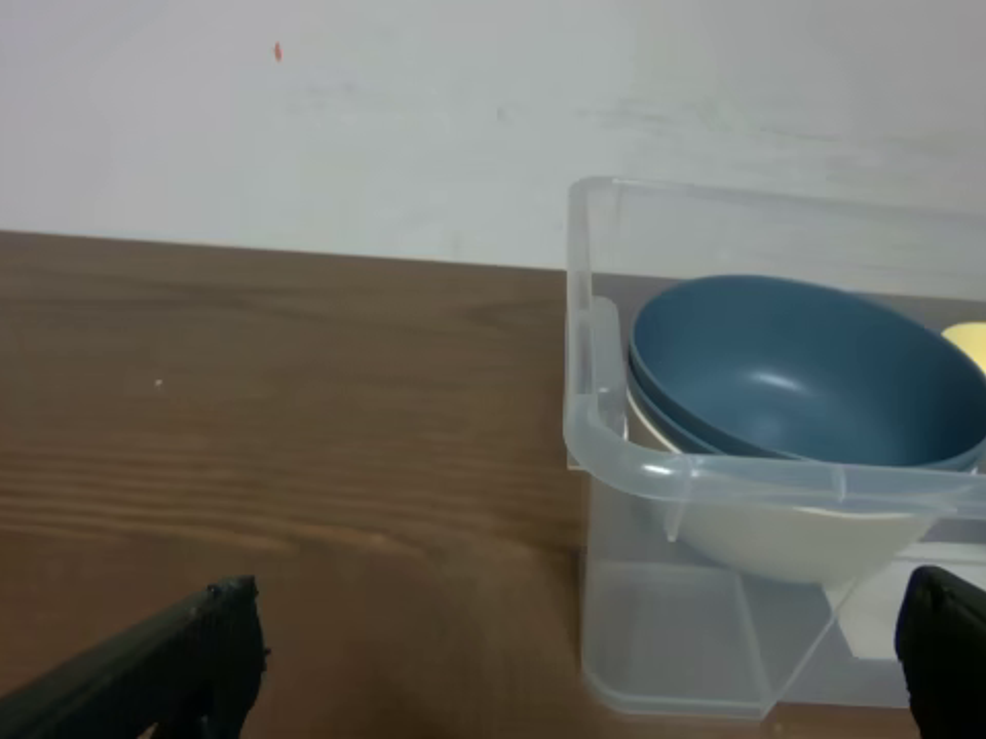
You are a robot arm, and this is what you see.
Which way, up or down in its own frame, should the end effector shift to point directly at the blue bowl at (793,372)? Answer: down
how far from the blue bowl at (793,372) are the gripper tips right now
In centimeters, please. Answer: around 31.1 centimeters
